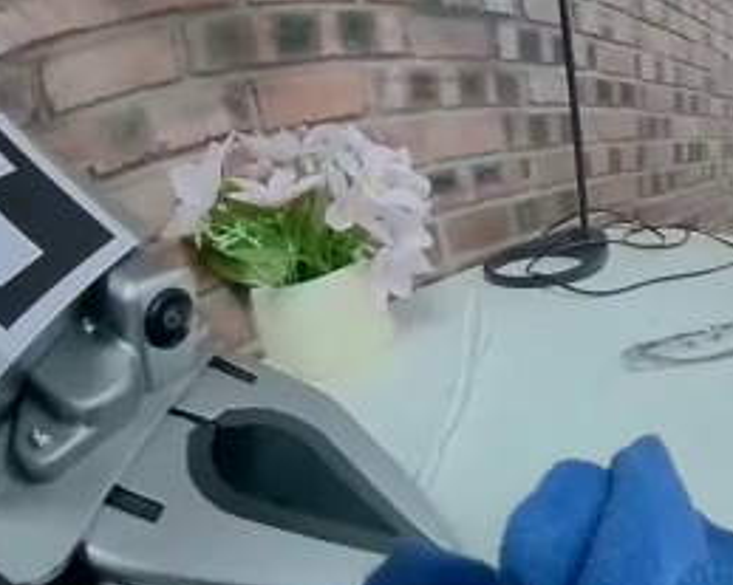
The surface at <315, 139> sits 374 mm from the camera.
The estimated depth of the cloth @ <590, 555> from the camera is 71 mm.
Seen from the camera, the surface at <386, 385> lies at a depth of 323 mm.
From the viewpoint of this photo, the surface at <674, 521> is 68 mm away.
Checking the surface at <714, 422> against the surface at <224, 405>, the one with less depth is the surface at <224, 405>.
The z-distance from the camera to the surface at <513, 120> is 576 mm.
